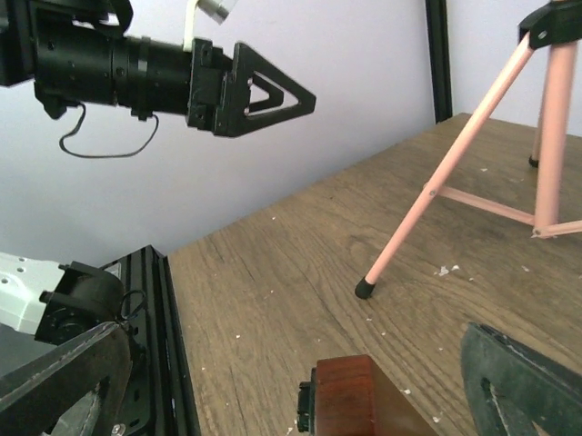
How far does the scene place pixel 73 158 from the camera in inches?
23.81

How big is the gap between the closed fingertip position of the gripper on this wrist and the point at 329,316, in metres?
0.35

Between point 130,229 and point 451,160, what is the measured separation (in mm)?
591

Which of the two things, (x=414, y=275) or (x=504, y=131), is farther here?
(x=504, y=131)

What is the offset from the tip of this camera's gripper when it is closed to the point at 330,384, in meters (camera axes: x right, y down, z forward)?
(0.016, 0.035, 0.051)

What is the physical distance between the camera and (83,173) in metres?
0.62

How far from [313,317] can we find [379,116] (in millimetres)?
532

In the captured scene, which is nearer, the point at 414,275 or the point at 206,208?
the point at 414,275

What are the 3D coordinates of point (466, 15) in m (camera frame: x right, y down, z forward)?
(0.345, -0.395, 0.685)

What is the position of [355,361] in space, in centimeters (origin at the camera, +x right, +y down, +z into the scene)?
(2.8, 6.2, 15.2)

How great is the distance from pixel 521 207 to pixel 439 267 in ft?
0.52

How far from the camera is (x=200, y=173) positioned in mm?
699

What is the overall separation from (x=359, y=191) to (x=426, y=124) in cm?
34.0

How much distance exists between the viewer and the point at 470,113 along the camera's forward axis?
773 mm

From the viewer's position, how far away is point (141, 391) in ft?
1.33

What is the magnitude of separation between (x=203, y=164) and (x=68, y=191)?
24.1cm

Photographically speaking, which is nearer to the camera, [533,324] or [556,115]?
[556,115]

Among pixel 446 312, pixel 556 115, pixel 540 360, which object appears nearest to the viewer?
pixel 540 360

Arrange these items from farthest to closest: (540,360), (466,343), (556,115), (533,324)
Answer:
(533,324), (556,115), (466,343), (540,360)

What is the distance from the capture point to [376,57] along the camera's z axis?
2.412 ft

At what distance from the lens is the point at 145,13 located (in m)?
0.55

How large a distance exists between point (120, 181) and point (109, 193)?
32 mm

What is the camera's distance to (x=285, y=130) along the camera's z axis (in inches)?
28.66

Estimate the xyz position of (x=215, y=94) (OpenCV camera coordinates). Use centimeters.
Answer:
(-5.5, -9.3, 26.4)

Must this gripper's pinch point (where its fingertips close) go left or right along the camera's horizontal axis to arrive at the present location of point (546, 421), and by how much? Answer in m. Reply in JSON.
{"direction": "right", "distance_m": 0.045}

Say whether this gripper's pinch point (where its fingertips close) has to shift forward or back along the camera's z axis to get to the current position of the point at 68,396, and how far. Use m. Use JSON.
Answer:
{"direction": "back", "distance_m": 0.024}

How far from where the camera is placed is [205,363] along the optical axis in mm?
429
